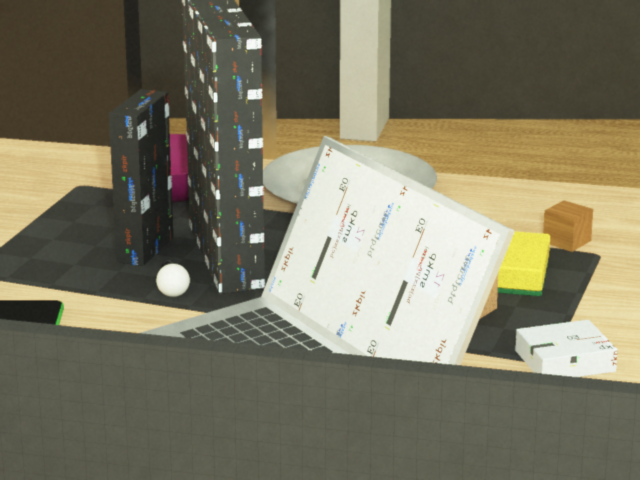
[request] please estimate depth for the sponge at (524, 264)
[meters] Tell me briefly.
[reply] Close to 2.00 meters.
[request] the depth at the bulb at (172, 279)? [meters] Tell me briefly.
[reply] Its depth is about 1.98 meters.
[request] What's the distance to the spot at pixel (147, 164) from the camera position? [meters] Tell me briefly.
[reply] Somewhere near 2.05 meters.
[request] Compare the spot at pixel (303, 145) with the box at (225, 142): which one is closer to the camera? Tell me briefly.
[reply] It looks like the box at (225, 142) is nearer.
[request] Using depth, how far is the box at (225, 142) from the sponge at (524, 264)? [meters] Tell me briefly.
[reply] Around 0.37 meters, point to point.
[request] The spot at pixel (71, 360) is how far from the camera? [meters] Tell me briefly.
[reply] It's roughly 1.55 meters from the lens.
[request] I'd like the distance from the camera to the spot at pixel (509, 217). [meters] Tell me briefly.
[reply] About 2.21 meters from the camera.
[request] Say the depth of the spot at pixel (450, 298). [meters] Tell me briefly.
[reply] That's 1.75 meters.
